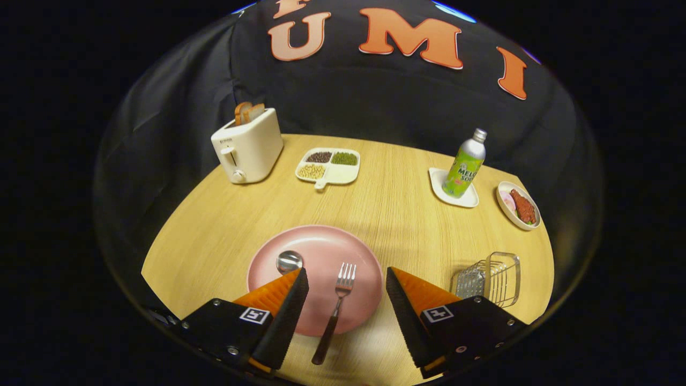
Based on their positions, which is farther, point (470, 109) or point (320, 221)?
point (470, 109)

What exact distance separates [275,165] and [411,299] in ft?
1.668

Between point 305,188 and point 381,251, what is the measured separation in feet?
0.789

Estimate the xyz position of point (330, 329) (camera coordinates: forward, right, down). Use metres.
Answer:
(0.180, -0.023, 0.209)

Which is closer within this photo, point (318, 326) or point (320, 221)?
point (318, 326)

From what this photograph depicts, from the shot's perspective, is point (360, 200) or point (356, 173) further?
point (356, 173)

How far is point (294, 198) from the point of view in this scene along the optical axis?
38.4cm

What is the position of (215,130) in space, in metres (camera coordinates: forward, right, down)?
(0.655, -0.689, -0.418)

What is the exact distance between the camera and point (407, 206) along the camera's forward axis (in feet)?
1.220

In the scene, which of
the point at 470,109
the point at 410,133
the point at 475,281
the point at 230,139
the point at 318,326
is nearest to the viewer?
the point at 318,326

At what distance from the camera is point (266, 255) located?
10.01 inches

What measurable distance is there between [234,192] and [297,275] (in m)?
0.377

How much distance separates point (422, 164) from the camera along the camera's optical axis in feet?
1.659

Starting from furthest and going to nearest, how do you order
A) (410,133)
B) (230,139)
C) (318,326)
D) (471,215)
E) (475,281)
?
1. (410,133)
2. (471,215)
3. (230,139)
4. (475,281)
5. (318,326)

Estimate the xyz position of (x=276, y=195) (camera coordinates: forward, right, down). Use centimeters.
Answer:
(38.9, -16.5, -1.3)

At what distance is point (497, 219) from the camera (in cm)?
32.7

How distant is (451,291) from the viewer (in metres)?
0.219

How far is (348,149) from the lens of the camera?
56.7 centimetres

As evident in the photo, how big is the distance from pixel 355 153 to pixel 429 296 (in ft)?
1.585

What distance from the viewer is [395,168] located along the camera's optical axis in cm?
48.4

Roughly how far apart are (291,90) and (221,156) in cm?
51.9

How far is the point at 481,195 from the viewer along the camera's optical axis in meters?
0.394

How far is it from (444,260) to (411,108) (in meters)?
0.572
